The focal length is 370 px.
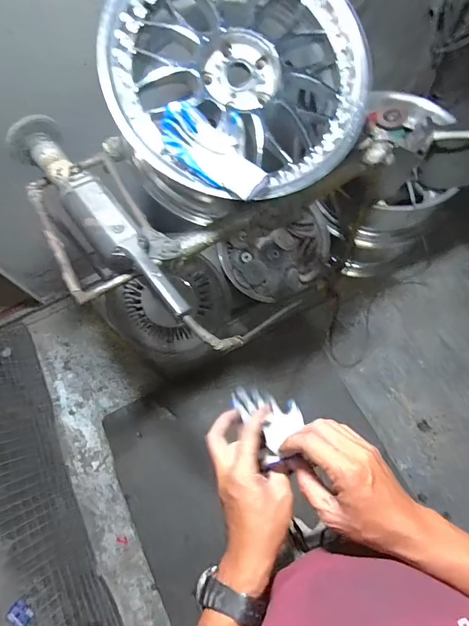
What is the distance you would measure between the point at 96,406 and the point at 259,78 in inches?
43.49

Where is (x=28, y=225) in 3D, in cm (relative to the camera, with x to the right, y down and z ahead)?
(-63.9, -27.3, 116.5)

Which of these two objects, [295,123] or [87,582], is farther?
[87,582]

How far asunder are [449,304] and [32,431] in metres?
1.504

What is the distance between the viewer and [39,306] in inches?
55.72

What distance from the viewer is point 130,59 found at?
0.633 m

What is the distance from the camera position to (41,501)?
3.858 ft

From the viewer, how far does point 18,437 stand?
1.258 meters

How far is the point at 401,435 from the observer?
46.76 inches

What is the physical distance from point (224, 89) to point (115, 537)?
4.060ft

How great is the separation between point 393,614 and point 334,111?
28.89 inches

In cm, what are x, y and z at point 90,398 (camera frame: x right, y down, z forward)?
(-50.3, 29.9, 130.7)

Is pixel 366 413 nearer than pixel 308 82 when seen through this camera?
No

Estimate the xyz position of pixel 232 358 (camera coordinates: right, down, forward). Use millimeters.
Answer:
(-8, 157, 1285)

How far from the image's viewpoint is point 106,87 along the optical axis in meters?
0.608

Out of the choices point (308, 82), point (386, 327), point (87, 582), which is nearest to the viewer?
point (308, 82)

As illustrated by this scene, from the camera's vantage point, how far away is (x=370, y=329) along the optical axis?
1.326 m

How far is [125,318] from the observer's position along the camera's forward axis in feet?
3.727

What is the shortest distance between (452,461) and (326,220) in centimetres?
85.2

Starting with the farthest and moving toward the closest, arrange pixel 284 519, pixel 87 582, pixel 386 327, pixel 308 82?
pixel 386 327
pixel 87 582
pixel 308 82
pixel 284 519

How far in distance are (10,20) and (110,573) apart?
4.927ft

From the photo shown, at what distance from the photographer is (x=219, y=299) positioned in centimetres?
112.7
